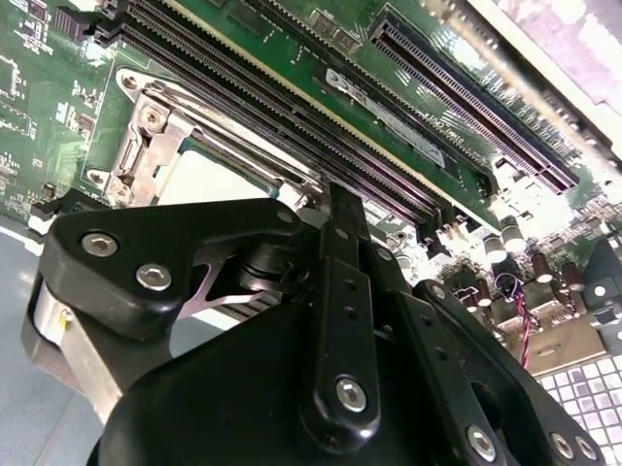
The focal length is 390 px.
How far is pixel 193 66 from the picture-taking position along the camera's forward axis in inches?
5.02

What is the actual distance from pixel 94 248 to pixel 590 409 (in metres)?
0.187

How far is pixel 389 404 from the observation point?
72mm

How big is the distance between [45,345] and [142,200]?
101 mm

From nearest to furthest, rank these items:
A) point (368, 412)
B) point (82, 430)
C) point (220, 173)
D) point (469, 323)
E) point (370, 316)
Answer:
point (368, 412) < point (370, 316) < point (469, 323) < point (220, 173) < point (82, 430)

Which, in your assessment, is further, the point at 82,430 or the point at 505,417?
the point at 82,430

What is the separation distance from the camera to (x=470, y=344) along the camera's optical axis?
10.0 cm

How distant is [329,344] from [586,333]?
0.505 feet

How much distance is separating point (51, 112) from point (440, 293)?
0.527 feet

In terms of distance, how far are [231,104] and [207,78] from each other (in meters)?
0.012

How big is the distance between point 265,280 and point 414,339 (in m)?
0.045

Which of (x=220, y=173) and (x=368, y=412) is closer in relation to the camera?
(x=368, y=412)

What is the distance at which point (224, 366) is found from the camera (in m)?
0.065

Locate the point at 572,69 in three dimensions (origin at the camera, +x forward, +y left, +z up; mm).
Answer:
(51, -36, 22)

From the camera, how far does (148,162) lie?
155 mm

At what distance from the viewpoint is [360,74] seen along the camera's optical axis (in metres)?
0.123

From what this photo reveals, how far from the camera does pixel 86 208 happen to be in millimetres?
181

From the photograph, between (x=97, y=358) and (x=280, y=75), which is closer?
(x=97, y=358)

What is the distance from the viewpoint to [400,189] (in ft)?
0.497

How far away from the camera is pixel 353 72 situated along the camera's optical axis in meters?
0.121

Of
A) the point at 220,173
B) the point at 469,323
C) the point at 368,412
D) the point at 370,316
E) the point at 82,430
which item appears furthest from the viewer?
the point at 82,430

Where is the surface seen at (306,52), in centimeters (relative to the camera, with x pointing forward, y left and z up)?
(11.2, 0.1, 5.2)

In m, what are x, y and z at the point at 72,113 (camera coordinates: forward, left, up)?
(0.151, 0.094, 0.047)
